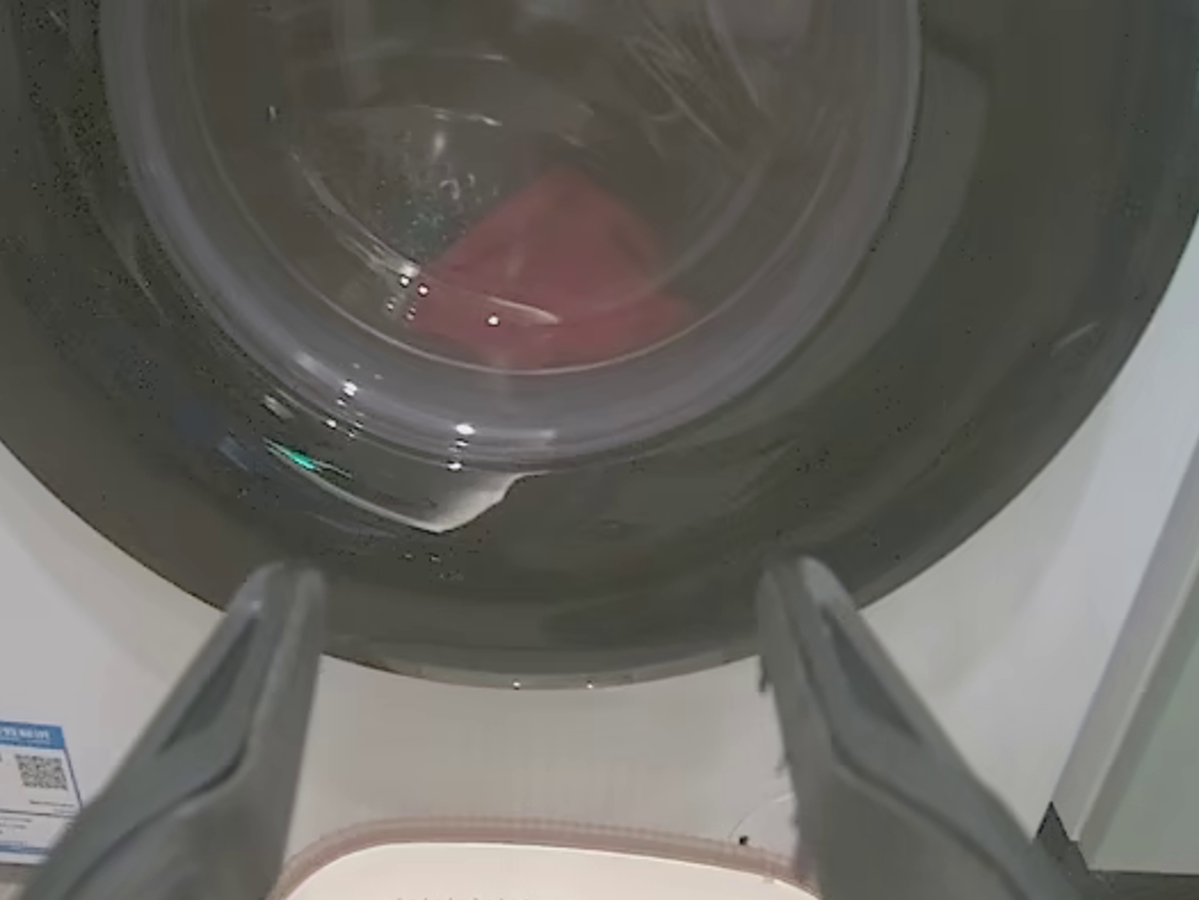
1. Planning a pinch grasp on the red clothes at (540, 272): how wide is it? Don't use digits.
Four inches
2. Need the farther of the round black-rimmed door at (530, 147) and the blue sticker at (14, 784) from the camera.
The blue sticker
3. Checking: how far is the red clothes at (540, 272) from my camera right now? Don't use digits.
Nineteen inches
